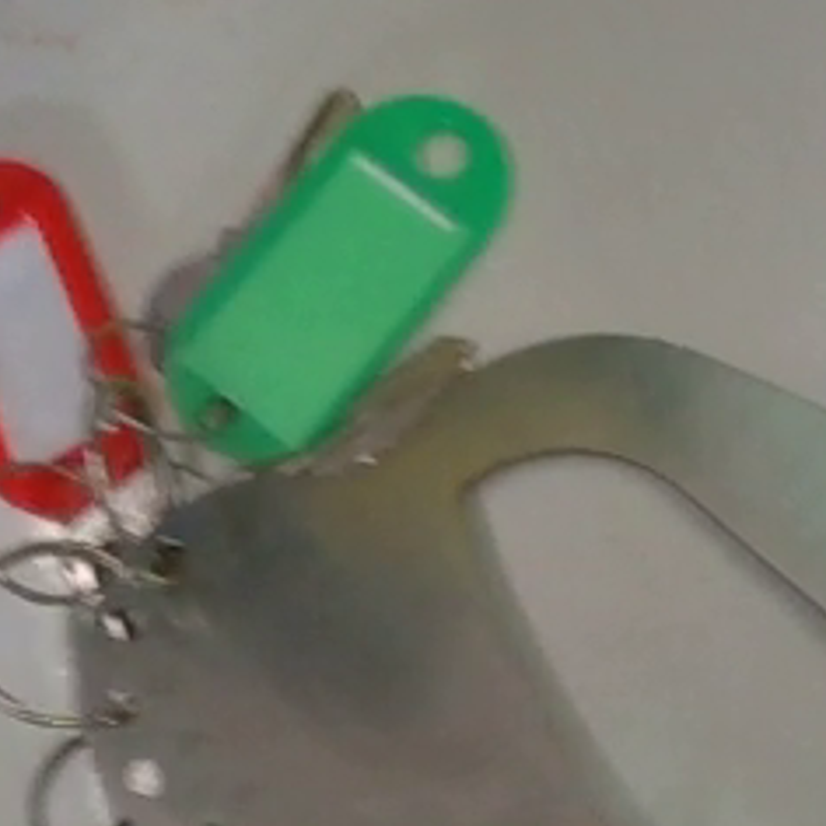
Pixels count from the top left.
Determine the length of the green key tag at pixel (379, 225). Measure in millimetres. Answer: 48
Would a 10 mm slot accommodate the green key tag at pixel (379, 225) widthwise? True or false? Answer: False.
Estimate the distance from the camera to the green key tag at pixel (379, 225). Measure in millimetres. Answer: 157
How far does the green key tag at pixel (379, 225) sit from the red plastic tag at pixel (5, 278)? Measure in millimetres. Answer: 48
